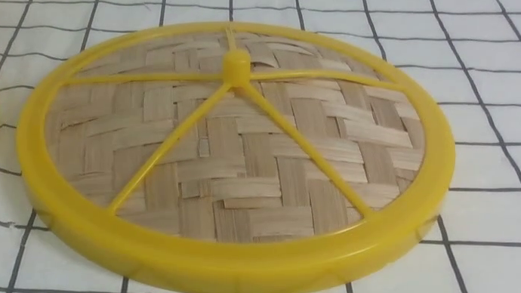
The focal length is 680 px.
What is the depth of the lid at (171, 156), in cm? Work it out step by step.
Actual size ≈ 22.2 cm
Edges: (18, 147), (453, 173)
Apparent size = √((453 − 18)² + (173 − 147)²) = 436 px
Depth = focal length × actual size / apparent size = 680 × 22.2 / 436 = 34.6 cm
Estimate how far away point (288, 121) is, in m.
0.35
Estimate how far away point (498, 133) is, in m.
0.40
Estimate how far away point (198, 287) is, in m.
0.30
